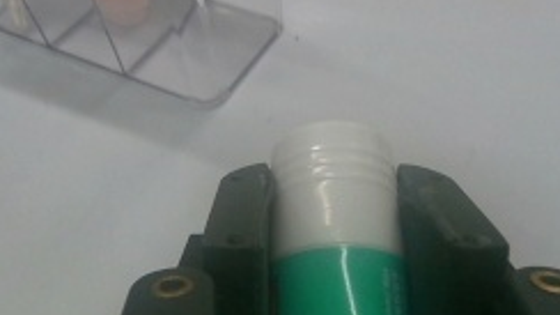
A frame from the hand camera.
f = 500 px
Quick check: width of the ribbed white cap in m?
0.024 metres

